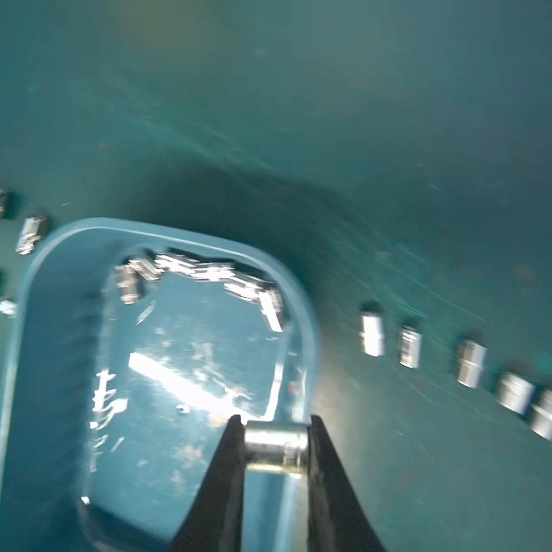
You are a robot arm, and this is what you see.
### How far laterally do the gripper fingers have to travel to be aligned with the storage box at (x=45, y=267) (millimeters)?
Left by 120 mm

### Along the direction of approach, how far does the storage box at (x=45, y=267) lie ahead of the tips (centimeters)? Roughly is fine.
9 cm

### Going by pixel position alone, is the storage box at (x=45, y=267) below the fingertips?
No

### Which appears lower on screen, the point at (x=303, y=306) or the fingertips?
The fingertips

